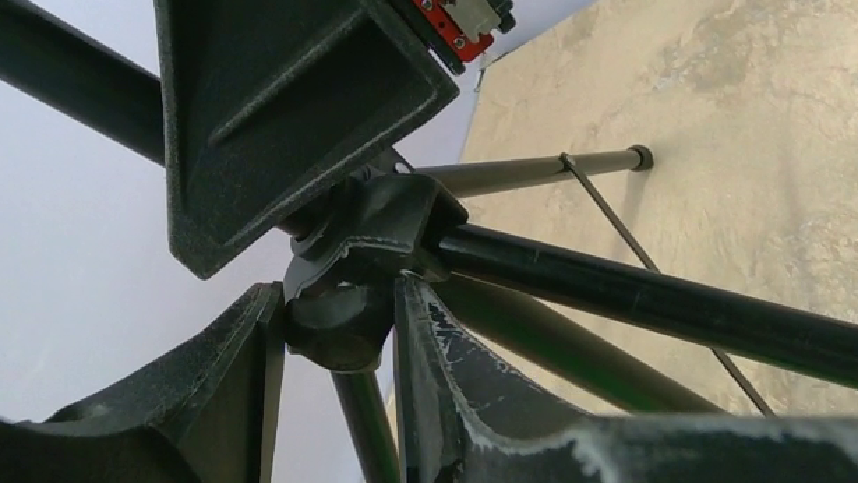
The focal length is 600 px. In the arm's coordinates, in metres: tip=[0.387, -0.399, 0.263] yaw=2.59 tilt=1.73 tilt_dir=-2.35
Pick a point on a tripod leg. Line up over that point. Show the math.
Tripod leg: pixel (359, 392)
Going straight down, the gripper lands at: (343, 296)
Error right in the picture ≈ -0.019 m (measured parallel to the ground, though from here the point appears right of the landing spot)
Error up in the picture ≈ -0.008 m
Picture right, in the arm's axes = (cos(yaw), sin(yaw)) = (cos(2.59), sin(2.59)) = (-0.852, 0.524)
Picture up, in the arm's axes = (-sin(yaw), cos(yaw)) = (-0.524, -0.852)
Move = error right × picture right + error up × picture up = -0.019 × (-0.852, 0.524) + (-0.008) × (-0.524, -0.852) = (0.020, -0.003) m
Goal = tip + move = (0.387, -0.399) + (0.020, -0.003) = (0.407, -0.402) m
Distance to move = √(0.020² + (-0.003)²) = 0.02022 m
Lined up to begin with (within 0.02 m)? 0.02022 ≥ 0.02, so no
